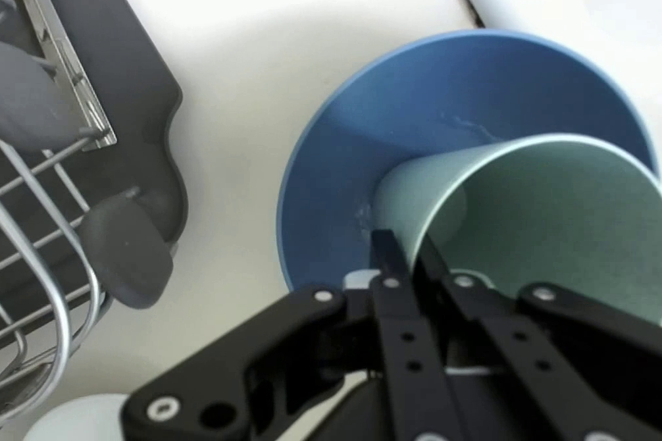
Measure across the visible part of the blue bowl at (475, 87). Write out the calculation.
Actual size ≈ 14.4 cm
Edge pixels: (279, 197), (612, 81)
Size in the image = √((612 - 279)² + (197 - 81)²) = 353 px
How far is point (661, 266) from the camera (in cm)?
15.3
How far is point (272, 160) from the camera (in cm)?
27.6
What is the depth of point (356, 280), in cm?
14.0
